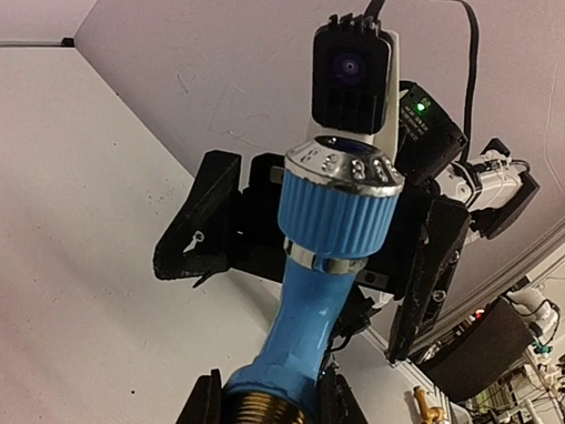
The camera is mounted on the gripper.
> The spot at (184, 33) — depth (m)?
approx. 0.688 metres
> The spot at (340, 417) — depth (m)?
approx. 0.071 metres
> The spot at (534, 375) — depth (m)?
approx. 2.158 metres
